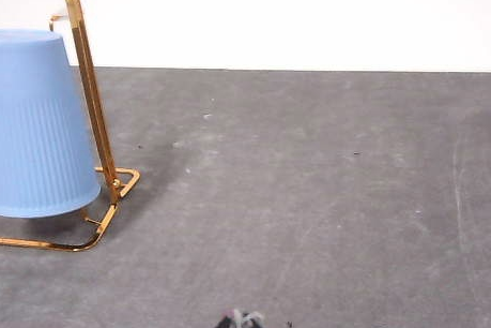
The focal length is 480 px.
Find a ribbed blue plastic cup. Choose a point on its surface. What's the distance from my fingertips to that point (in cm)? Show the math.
Where the fingertips would meet: at (242, 327), depth ~ 13.4 cm
Ribbed blue plastic cup: at (33, 158), depth ~ 30.5 cm
Ahead = object depth - fingertip depth = 30.5 - 13.4 = 17.1 cm
Right of the fingertips ~ -13.1 cm
Down from the fingertips ~ -7.4 cm
Straight-line distance = sqrt(ahead**2 + right**2 + down**2) = sqrt(17.1**2 + (-13.1)**2 + (-7.4)**2) = 22.8 cm
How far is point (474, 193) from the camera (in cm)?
41.4
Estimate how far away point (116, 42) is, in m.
0.729
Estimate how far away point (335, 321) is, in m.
0.293
